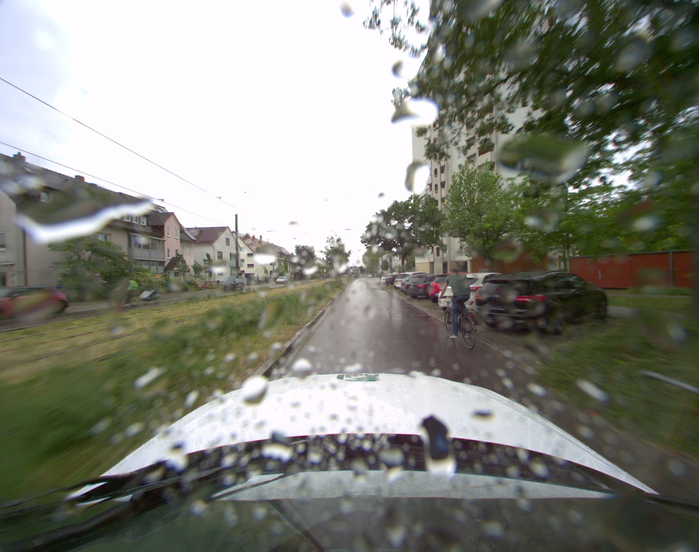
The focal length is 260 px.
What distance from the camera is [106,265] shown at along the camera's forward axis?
21.0 metres

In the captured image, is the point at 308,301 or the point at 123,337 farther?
the point at 308,301

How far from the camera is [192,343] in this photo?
4.96 metres

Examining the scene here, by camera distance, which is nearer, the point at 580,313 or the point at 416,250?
the point at 580,313

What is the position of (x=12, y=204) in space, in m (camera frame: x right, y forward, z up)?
(-24.73, 18.93, 4.99)

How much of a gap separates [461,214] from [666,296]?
12.9 m

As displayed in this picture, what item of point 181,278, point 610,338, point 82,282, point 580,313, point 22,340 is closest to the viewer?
point 610,338

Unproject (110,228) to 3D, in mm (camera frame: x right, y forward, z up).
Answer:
(-24044, 25803, 4505)

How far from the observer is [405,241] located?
2939cm

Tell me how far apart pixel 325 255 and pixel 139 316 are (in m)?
19.4

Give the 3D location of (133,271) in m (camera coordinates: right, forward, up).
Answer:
(-22.15, 26.18, 0.35)

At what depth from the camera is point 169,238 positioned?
32925mm

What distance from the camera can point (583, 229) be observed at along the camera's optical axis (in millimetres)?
14160

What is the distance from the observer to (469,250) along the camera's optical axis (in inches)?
901

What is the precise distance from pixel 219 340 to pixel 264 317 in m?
1.90

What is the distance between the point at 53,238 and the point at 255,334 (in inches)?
1046

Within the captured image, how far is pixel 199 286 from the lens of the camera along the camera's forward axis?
32.2 metres

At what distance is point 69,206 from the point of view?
22712 millimetres

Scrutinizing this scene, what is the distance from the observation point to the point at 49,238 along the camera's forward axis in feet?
68.1

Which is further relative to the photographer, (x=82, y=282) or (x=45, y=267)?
(x=45, y=267)

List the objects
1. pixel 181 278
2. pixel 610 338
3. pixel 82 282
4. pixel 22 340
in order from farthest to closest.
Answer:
1. pixel 181 278
2. pixel 82 282
3. pixel 22 340
4. pixel 610 338

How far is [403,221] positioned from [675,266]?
20.0 m

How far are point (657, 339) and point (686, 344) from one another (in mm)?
327
